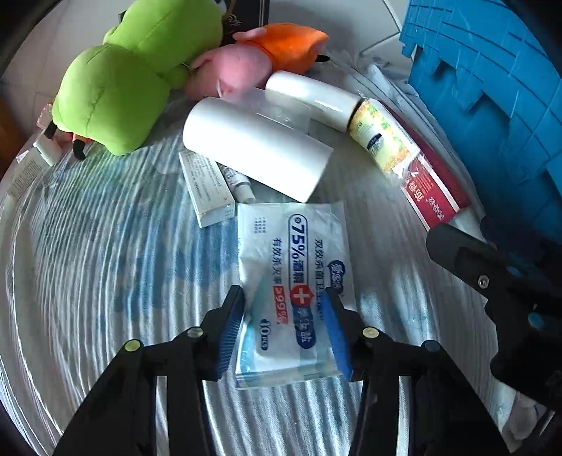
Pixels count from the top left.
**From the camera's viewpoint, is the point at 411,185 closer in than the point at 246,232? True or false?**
False.

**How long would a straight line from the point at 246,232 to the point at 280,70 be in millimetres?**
193

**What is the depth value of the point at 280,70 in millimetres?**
188

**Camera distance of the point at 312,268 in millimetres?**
123

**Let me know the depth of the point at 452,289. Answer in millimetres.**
129

